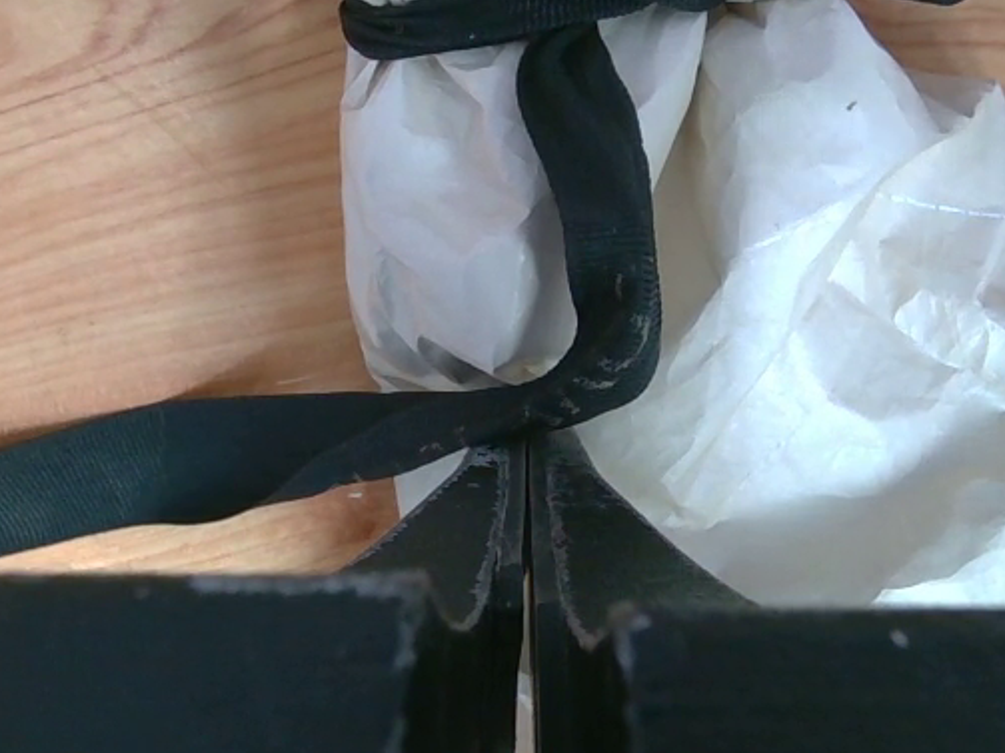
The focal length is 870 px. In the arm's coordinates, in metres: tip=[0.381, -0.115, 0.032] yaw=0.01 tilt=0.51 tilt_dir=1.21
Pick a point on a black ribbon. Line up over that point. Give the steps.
Black ribbon: pixel (182, 462)
Where the gripper would land: (507, 355)
Offset right in the image ~ -0.062 m
Offset up in the image ~ -0.015 m
Image right, in the arm's axes = (cos(yaw), sin(yaw)) = (cos(0.01), sin(0.01)) = (1.000, 0.010)
Image up, in the arm's axes = (-sin(yaw), cos(yaw)) = (-0.010, 1.000)
Move = offset right * image right + offset up * image up = -0.062 * (1.000, 0.010) + (-0.015) * (-0.010, 1.000) = (-0.062, -0.016) m
Goal = tip + move = (0.381, -0.115) + (-0.062, -0.016) = (0.319, -0.131) m
Length of the move = sqrt((-0.062)**2 + (-0.016)**2) = 0.064 m
Lined up already (within 0.02 m)? 0.064 >= 0.02, so no
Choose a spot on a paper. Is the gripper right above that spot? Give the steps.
Paper: pixel (872, 448)
Where the gripper would land: (507, 355)
Offset right in the image ~ 0.059 m
Offset up in the image ~ -0.006 m
Image right, in the arm's axes = (cos(yaw), sin(yaw)) = (cos(0.01), sin(0.01)) = (1.000, 0.010)
Image up, in the arm's axes = (-sin(yaw), cos(yaw)) = (-0.010, 1.000)
Move = offset right * image right + offset up * image up = 0.059 * (1.000, 0.010) + (-0.006) * (-0.010, 1.000) = (0.059, -0.005) m
Goal = tip + move = (0.381, -0.115) + (0.059, -0.005) = (0.440, -0.120) m
Length of the move = sqrt(0.059**2 + (-0.005)**2) = 0.059 m
Lined up (within 0.02 m)? 0.059 >= 0.02, so no
